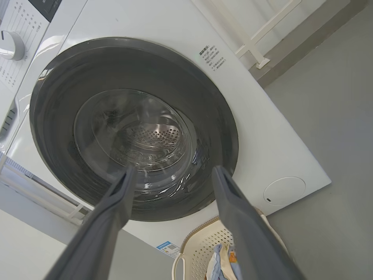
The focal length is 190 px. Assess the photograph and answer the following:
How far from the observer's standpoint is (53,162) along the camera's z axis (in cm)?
44.6

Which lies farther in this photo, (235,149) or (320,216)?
(320,216)

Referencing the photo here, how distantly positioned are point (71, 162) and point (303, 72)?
3.433 ft

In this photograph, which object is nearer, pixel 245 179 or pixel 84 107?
pixel 84 107

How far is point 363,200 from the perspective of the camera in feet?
1.528

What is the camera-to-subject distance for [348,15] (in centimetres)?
93.8

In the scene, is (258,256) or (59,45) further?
(59,45)

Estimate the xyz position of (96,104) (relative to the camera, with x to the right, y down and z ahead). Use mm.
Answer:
(-204, -79, 421)

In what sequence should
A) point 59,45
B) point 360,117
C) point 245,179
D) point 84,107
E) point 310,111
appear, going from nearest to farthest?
point 59,45, point 84,107, point 245,179, point 360,117, point 310,111

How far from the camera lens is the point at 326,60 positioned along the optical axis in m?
0.890

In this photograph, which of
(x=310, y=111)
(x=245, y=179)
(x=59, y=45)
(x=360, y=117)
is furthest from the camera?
(x=310, y=111)

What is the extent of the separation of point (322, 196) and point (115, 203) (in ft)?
2.016

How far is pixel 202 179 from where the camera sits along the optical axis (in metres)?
0.466

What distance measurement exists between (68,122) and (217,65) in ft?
1.139

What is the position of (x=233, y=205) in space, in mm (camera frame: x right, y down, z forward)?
(19, 27, 81)

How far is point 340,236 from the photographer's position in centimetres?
45.2

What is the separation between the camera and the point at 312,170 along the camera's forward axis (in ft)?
1.637

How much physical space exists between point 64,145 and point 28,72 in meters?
0.176

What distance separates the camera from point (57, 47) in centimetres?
34.3

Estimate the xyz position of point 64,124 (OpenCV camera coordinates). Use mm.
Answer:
(-279, -35, 415)

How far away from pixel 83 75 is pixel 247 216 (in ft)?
1.244

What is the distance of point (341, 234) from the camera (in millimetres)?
454

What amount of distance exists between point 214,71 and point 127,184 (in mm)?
330
